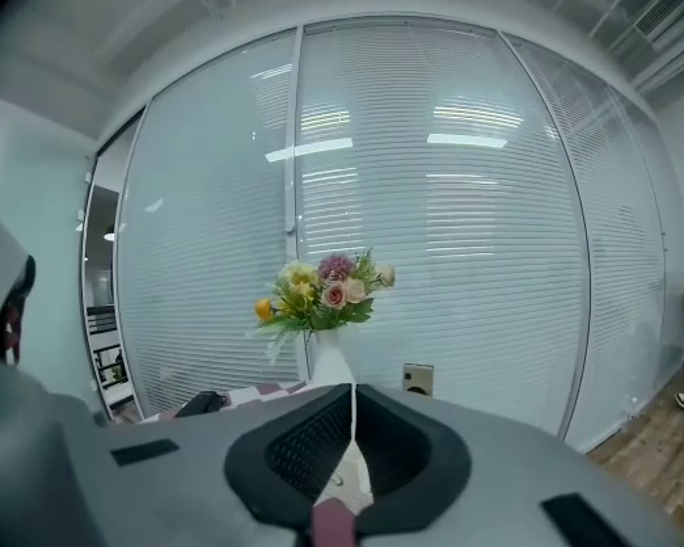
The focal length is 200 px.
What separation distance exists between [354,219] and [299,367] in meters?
0.476

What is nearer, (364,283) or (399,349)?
(364,283)

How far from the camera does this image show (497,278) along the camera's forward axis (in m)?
0.498

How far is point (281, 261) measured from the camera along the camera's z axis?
0.605 metres

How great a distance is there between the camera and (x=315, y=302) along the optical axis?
359mm

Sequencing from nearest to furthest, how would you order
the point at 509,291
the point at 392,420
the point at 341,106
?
the point at 392,420 < the point at 509,291 < the point at 341,106

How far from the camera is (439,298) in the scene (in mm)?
526

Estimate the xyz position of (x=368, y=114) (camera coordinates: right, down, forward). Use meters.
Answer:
(0.083, -0.547, 0.580)

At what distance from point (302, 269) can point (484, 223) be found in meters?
0.542

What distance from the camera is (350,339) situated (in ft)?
1.839

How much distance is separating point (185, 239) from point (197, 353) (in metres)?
0.436

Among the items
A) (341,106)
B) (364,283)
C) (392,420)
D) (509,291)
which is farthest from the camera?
(341,106)

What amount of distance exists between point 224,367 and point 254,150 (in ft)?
2.589

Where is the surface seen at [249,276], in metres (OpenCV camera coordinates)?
(-0.300, 0.007, 0.618)

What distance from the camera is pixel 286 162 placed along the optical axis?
1.973ft

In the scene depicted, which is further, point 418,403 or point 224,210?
point 224,210

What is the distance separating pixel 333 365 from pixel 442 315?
1.138ft

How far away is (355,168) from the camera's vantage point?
1.893 ft

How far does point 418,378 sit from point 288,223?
52.5cm

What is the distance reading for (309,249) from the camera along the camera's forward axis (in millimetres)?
581

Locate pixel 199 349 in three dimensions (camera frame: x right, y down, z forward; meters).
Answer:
(-0.541, 0.278, 0.637)

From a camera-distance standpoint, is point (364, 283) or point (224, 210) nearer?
point (364, 283)

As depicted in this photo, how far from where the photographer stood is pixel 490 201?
50.9cm
